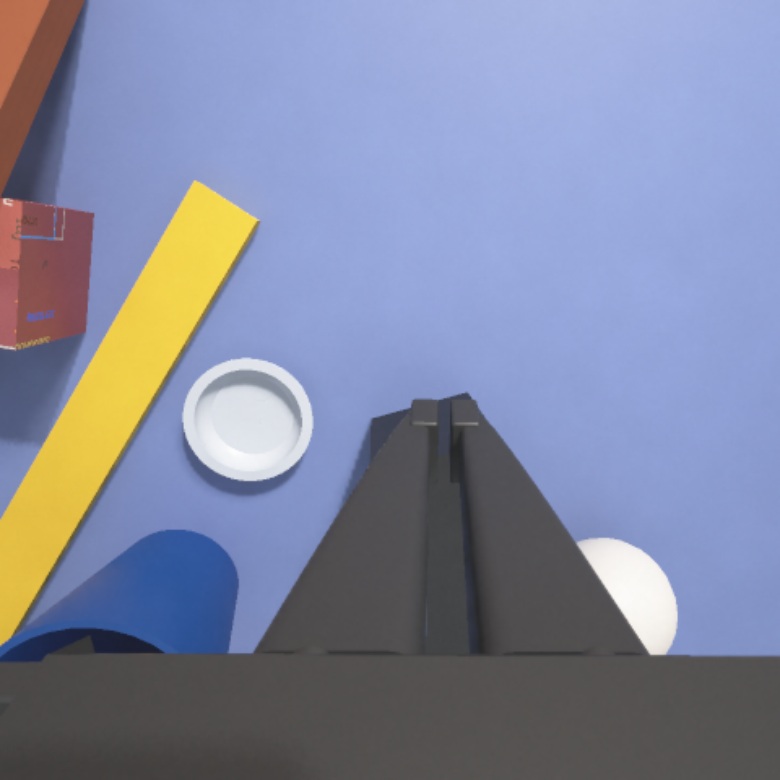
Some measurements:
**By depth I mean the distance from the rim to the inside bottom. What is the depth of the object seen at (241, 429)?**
10 millimeters

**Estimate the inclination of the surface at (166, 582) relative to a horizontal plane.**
83 degrees

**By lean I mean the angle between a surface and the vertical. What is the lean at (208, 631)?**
8 degrees

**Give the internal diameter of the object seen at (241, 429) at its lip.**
49 millimeters

